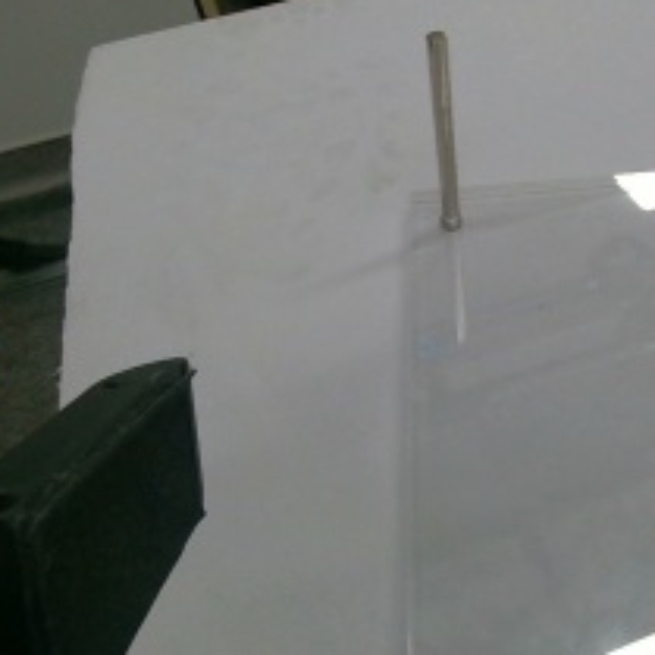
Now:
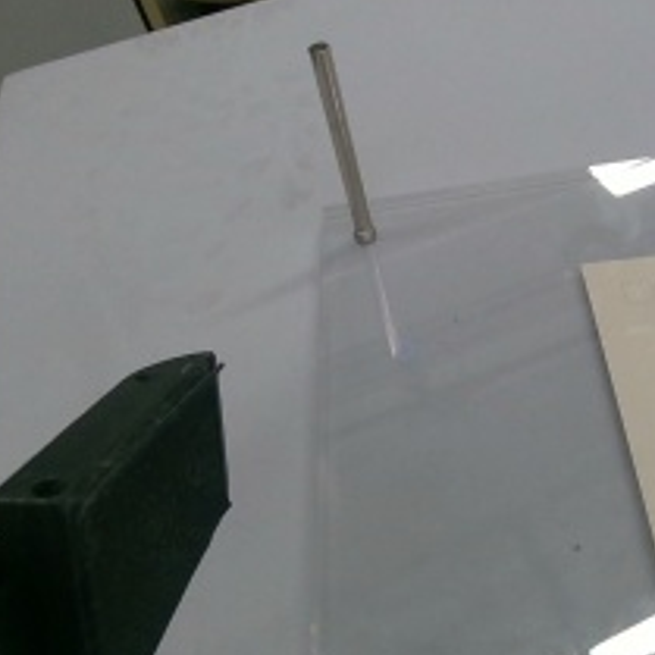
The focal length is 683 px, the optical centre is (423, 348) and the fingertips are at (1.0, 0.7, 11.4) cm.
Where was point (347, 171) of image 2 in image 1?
[444, 157]
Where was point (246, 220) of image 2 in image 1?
[332, 200]
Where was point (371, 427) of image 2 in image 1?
[458, 405]
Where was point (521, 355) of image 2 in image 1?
[606, 346]
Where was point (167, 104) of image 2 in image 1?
[251, 85]
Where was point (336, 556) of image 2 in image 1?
[427, 524]
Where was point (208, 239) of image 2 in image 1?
[295, 217]
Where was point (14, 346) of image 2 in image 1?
[106, 305]
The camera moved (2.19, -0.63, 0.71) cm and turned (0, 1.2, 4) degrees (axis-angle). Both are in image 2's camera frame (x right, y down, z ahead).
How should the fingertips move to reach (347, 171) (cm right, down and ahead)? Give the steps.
In image 1: (444, 157)
Lens distortion: small
With the camera's turn undone = (444, 157) rotated by (0, -1.2, -4) degrees = (416, 157)
Disparity in x = 416 - 347 = 69 px
Pixels from centre = 416 - 423 = -7 px
Depth = (focal length × move right - pixels from centre × move ahead) / disparity = (683 × 2.19 - (-7) × 0.71) / 69 = (1495.77 - (-4.97)) / 69 = 1500.74 / 69 = 21.7 cm
Right of the camera = (x - centre x) × depth / focal length = (347 - 423) × 21.7 / 683 = -2.4 cm
Down from the camera = (y - centre y) × depth / focal length = (171 - 348) × 21.7 / 683 = -5.6 cm
From the fingertips = (right, down, depth) - fingertips = (-2.4, -5.6, 21.7) - (1.0, 0.7, 11.4) = (-3.4, -6.3, 10.3) cm
Between the fingers? no
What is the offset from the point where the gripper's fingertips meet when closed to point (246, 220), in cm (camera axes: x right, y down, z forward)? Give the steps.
In image 1: (332, 200)
Lens distortion: small
With the camera's turn undone = (332, 200) rotated by (0, -1.2, -4) degrees = (307, 207)
Disparity in x = 307 - 246 = 61 px
Pixels from centre = 307 - 423 = -116 px
Depth = (focal length × move right - pixels from centre × move ahead) / disparity = (683 × 2.19 - (-116) × 0.71) / 61 = (1495.77 - (-82.36)) / 61 = 1578.13 / 61 = 25.9 cm
Right of the camera = (x - centre x) × depth / focal length = (246 - 423) × 25.9 / 683 = -6.7 cm
Down from the camera = (y - centre y) × depth / focal length = (220 - 348) × 25.9 / 683 = -4.9 cm
From the fingertips = (right, down, depth) - fingertips = (-6.7, -4.9, 25.9) - (1.0, 0.7, 11.4) = (-7.7, -5.6, 14.5) cm
Between the fingers? no
